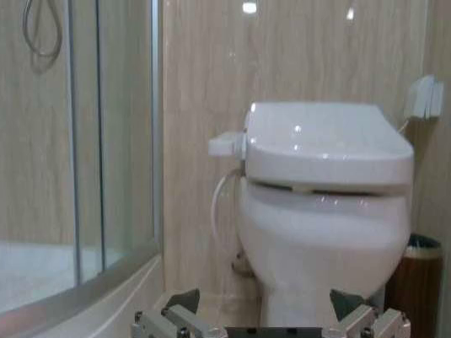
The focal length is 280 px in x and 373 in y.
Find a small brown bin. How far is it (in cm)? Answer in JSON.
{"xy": [412, 290], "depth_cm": 91.3}
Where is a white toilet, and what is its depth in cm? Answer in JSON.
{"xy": [324, 194], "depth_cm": 48.6}
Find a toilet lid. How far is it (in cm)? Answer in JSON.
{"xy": [324, 147], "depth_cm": 51.4}
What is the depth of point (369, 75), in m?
1.159
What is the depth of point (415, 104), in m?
1.038
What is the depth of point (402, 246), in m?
0.539
